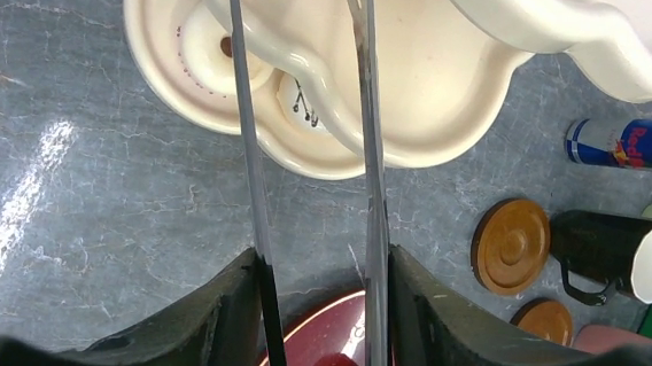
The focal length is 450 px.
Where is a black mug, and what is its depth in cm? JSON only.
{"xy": [628, 254], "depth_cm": 42.8}
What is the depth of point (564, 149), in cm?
51.8
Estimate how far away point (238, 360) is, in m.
0.10
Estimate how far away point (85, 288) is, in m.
0.33
